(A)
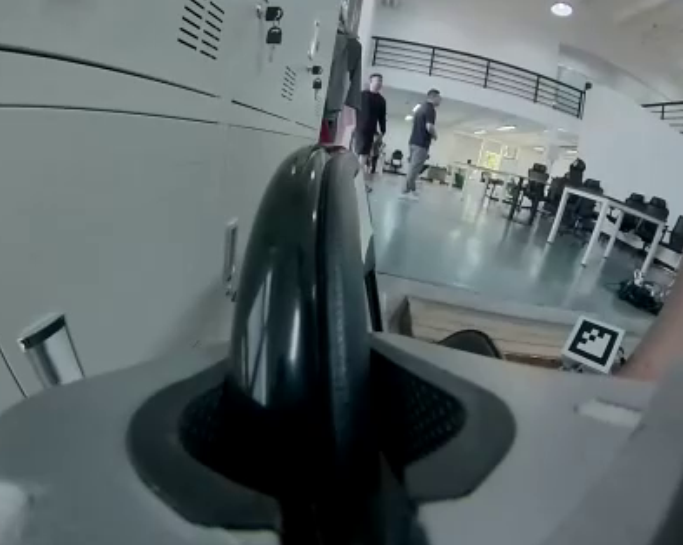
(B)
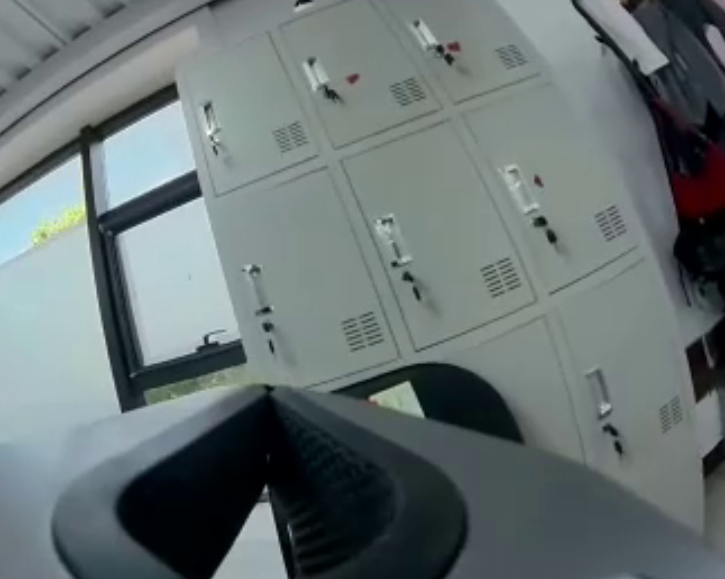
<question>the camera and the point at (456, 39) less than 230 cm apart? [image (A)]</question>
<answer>no</answer>
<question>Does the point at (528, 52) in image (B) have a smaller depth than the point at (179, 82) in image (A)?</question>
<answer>no</answer>
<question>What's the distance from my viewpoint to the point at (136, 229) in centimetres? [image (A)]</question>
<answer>approx. 18.7 cm</answer>
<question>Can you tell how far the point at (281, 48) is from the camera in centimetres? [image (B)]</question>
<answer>approx. 70.4 cm</answer>
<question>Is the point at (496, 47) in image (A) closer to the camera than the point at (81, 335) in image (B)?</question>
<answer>no</answer>
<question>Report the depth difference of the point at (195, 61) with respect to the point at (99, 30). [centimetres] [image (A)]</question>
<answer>approx. 9.6 cm</answer>
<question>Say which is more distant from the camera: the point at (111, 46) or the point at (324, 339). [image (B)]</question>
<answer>the point at (111, 46)</answer>
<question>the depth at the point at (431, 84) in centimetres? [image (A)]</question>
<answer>approx. 552.3 cm</answer>
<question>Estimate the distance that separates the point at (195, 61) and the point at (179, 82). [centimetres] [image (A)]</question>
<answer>approx. 3.1 cm</answer>
